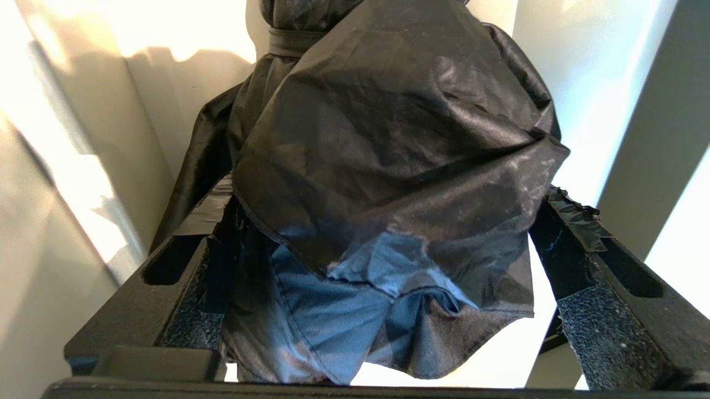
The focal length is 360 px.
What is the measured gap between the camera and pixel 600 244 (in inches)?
3.35

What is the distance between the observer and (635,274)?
0.077 metres

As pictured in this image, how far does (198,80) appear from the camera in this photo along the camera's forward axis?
0.486ft

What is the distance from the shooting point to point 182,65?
14.5 centimetres

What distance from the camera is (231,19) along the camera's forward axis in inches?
5.40

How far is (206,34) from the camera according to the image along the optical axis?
13.9 cm

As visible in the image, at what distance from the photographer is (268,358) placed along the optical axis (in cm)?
11.6

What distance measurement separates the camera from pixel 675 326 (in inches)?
2.58

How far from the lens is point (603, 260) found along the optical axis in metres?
0.081
